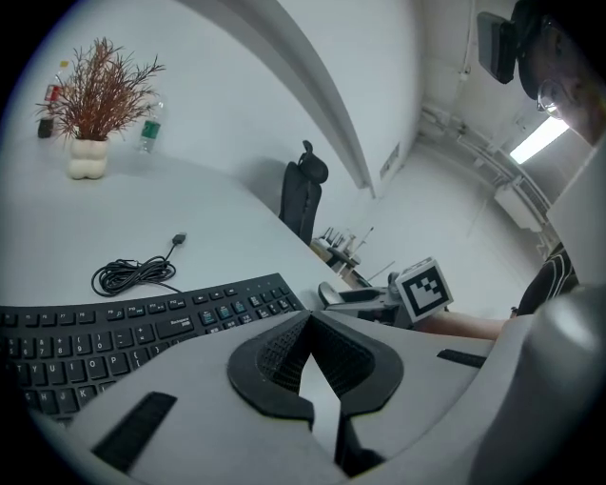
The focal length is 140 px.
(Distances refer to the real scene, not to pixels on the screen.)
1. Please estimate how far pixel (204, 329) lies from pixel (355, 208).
259.7 centimetres
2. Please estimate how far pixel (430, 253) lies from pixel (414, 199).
104.2 centimetres
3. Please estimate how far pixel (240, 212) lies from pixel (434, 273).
46.0 centimetres
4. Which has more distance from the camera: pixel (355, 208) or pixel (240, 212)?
pixel (355, 208)
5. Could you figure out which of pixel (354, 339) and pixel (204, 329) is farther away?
pixel (204, 329)
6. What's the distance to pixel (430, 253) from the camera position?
206.3 centimetres
